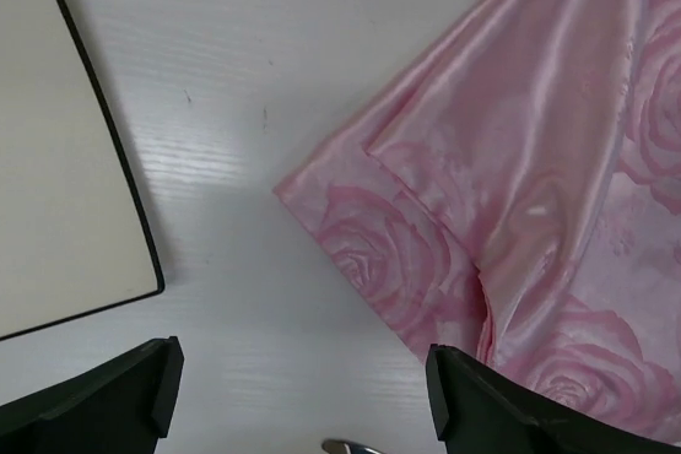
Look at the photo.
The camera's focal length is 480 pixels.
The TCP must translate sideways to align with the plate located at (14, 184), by 0.176 m to the left.
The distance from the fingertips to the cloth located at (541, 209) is 0.223 m.
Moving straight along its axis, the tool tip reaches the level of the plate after 0.147 m.
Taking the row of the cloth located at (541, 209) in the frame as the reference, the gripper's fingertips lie below it.
